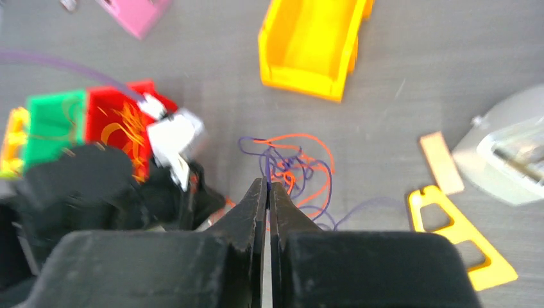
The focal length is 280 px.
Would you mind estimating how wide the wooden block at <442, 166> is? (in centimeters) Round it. 3cm
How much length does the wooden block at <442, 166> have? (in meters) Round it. 0.08m
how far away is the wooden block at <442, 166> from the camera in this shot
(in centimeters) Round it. 34cm
